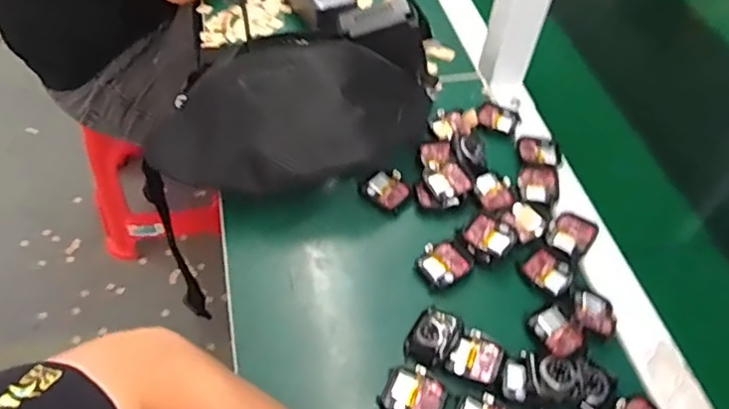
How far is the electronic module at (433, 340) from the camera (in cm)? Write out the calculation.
Endpoints: (447, 312), (418, 363)
Actual span ≈ 4.5 cm
Span in the image = √((447 - 418)² + (363 - 312)²) = 59 px
Focal length ≈ 590 px
Depth = focal length · actual span / span in the image = 590 · 4.5 / 59 = 45.0 cm
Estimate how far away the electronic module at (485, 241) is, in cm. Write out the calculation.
Endpoints: (471, 219), (506, 255)
Actual span ≈ 4.3 cm
Span in the image = √((506 - 471)² + (255 - 219)²) = 50 px
Depth = focal length · actual span / span in the image = 590 · 4.3 / 50 = 50.7 cm
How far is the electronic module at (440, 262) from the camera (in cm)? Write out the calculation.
Endpoints: (423, 280), (462, 248)
Actual span ≈ 4.2 cm
Span in the image = √((462 - 423)² + (280 - 248)²) = 50 px
Depth = focal length · actual span / span in the image = 590 · 4.2 / 50 = 49.6 cm
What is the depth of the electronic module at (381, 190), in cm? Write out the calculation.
Endpoints: (361, 196), (400, 172)
Actual span ≈ 4.2 cm
Span in the image = √((400 - 361)² + (196 - 172)²) = 46 px
Depth = focal length · actual span / span in the image = 590 · 4.2 / 46 = 53.9 cm
